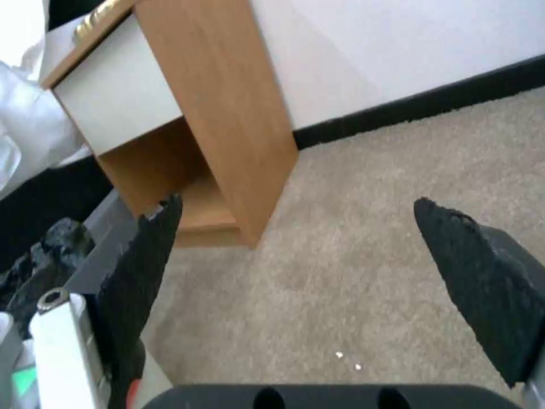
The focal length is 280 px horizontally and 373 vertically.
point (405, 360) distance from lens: 35 cm
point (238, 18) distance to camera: 64 cm
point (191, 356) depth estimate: 53 cm
